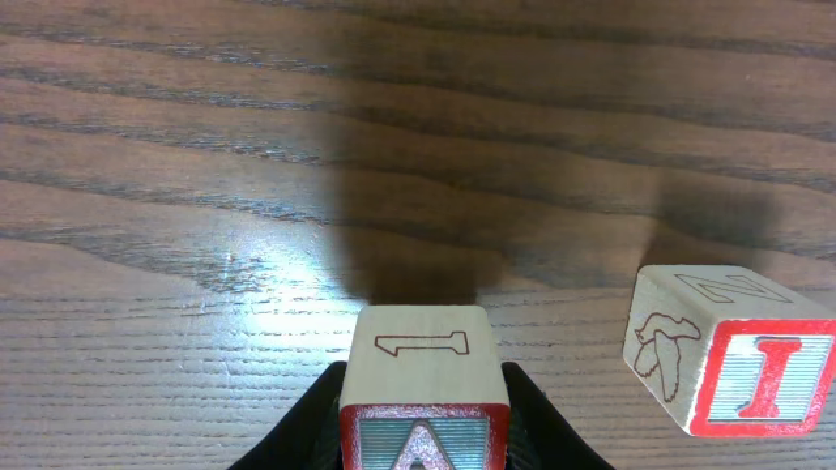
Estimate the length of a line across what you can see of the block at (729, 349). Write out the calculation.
Physical span ≈ 4.2 cm
Edges: (729, 266), (729, 436)
Span in the image = 436 - 266 = 170 px
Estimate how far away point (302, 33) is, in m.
0.09
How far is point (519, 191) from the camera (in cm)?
10.6
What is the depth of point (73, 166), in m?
0.10
